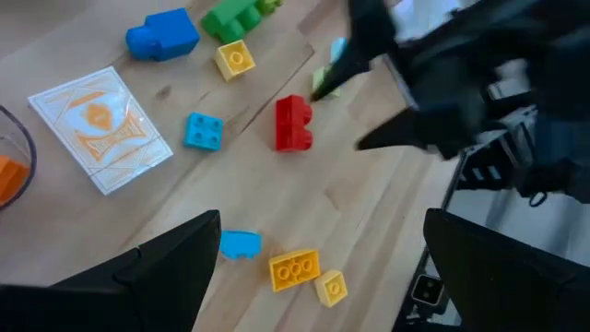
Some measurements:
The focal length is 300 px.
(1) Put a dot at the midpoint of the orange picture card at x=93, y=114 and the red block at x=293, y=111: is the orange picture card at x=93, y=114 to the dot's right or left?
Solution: left
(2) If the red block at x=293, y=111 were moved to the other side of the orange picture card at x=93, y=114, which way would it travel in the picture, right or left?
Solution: left
